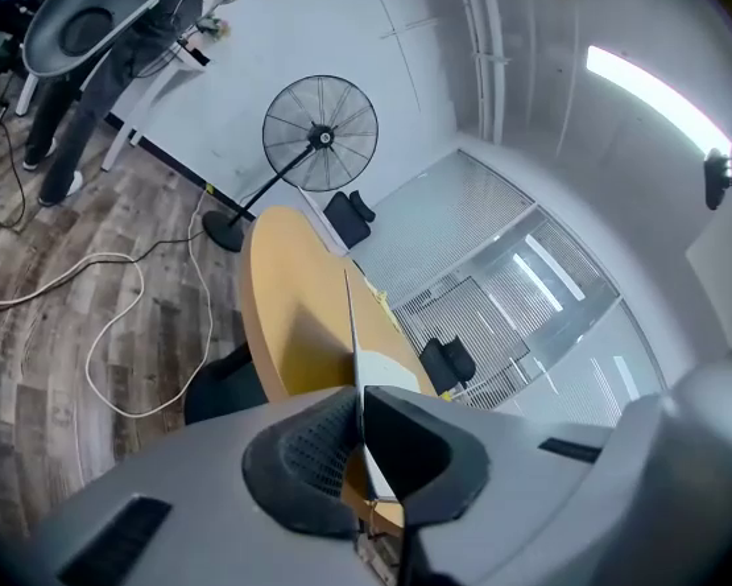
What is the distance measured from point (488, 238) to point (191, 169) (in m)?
2.555

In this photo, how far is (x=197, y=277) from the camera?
2.910 feet

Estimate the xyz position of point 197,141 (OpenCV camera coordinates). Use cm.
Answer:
(-128.4, -115.6, 98.8)

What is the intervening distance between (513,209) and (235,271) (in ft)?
7.711

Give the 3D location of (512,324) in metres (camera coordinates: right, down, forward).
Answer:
(1.116, 0.241, 1.325)

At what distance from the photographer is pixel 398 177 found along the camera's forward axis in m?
2.028

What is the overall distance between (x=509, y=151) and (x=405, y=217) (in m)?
1.468

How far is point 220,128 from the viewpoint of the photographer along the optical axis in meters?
1.018

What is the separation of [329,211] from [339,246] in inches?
46.10

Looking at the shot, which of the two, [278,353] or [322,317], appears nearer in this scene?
[278,353]

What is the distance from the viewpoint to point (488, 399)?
4.067 feet

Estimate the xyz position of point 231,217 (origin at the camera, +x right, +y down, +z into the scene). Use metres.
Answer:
(-1.182, -0.667, 1.471)

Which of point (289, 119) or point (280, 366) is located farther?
point (289, 119)

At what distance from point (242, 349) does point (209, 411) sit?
27.2 centimetres

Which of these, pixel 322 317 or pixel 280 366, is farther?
pixel 322 317

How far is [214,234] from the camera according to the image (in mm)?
1153

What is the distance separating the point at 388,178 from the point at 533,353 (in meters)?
2.113

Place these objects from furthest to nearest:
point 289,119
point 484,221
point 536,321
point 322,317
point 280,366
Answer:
point 484,221 → point 536,321 → point 289,119 → point 322,317 → point 280,366

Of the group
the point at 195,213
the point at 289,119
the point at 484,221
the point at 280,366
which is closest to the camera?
the point at 280,366

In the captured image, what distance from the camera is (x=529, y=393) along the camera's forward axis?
111.8 centimetres

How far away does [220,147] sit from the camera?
112.4 centimetres

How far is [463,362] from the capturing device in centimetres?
123.1

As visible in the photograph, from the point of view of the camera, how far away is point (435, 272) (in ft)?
5.331
